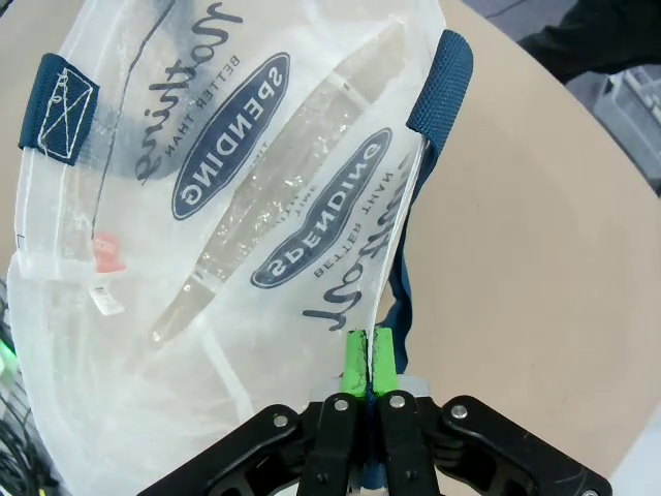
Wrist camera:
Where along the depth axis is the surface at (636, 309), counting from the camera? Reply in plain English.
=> The estimated depth of the surface at (636, 309) from the camera is 40.2 cm.
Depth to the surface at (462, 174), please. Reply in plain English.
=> The surface at (462, 174) has a depth from the camera of 37.2 cm.
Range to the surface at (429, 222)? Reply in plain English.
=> In this image, the depth of the surface at (429, 222) is roughly 37.2 cm.
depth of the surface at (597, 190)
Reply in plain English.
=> The z-distance from the camera to the surface at (597, 190) is 38.7 cm.
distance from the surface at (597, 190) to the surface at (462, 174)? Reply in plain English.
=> The surface at (597, 190) and the surface at (462, 174) sit about 20.0 cm from each other.
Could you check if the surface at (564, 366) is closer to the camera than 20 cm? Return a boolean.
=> false
